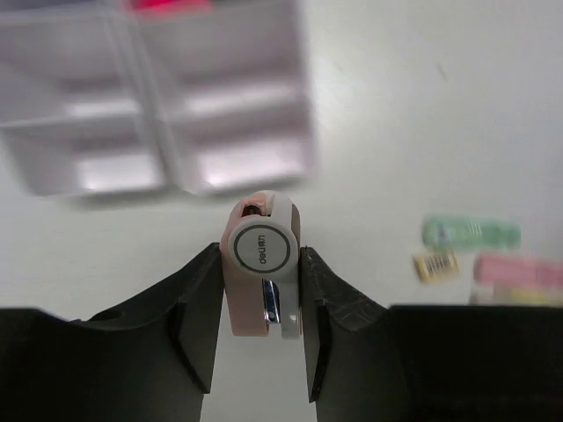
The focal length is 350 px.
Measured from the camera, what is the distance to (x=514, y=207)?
0.307 meters

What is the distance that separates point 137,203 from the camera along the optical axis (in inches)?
12.10

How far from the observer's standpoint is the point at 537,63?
29.2cm

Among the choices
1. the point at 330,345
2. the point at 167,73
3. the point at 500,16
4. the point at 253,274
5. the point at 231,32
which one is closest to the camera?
the point at 330,345

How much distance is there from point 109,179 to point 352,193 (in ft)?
0.700

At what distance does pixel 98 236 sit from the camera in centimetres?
31.1

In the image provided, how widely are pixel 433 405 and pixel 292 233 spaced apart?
0.310 feet

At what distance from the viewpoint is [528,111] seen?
29.7 cm

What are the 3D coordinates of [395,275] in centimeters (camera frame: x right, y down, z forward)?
(11.0, 5.6, 31.5)

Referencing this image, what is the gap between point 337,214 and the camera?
30.8 cm

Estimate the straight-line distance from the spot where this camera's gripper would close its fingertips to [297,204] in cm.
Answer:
16.2

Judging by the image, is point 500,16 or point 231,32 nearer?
point 231,32

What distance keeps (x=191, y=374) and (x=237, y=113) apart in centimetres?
20.1

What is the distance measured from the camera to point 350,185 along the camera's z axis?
0.305 metres

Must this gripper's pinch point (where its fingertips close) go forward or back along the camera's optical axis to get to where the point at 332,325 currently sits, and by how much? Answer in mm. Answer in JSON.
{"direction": "back", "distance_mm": 82}

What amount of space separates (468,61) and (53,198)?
0.383 m

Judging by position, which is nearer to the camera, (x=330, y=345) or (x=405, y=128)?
(x=330, y=345)

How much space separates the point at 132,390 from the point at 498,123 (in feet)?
1.125

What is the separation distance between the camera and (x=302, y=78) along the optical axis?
0.294 metres

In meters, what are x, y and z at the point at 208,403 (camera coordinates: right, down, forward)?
(-0.064, 0.183, 0.331)

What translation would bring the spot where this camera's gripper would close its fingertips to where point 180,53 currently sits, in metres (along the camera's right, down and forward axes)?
(-0.059, -0.127, 0.084)

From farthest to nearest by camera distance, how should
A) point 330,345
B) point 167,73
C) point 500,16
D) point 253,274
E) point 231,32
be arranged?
point 500,16, point 167,73, point 231,32, point 253,274, point 330,345

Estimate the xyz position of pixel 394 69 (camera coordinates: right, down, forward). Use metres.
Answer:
(0.102, -0.124, 0.293)

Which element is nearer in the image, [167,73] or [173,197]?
[167,73]

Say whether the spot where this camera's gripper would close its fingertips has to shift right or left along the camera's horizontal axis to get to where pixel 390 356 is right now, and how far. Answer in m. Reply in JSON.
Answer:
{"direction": "right", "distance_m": 0.019}

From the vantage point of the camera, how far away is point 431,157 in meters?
0.302

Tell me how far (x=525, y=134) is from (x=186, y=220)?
0.309 meters
